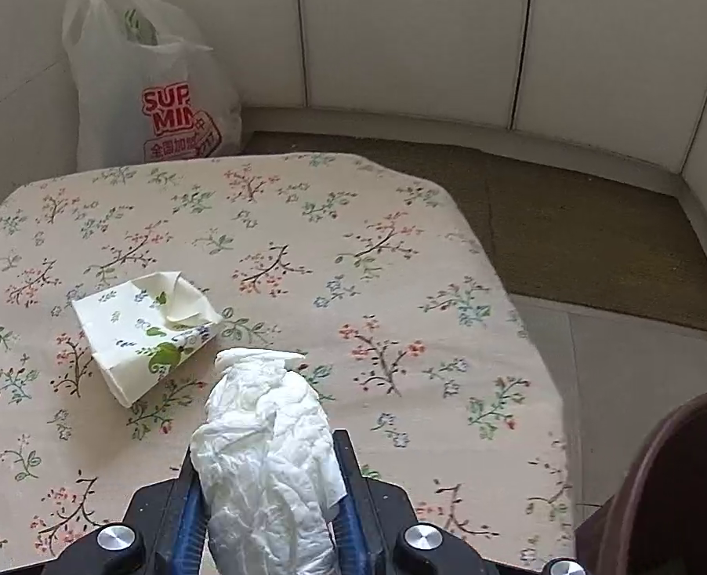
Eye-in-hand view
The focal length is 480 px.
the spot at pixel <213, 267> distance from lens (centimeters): 35.2
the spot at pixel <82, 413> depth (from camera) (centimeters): 26.0
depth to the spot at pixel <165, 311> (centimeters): 29.2
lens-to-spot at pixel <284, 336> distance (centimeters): 30.7
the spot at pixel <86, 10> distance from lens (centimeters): 60.4
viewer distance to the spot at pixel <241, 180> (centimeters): 43.4
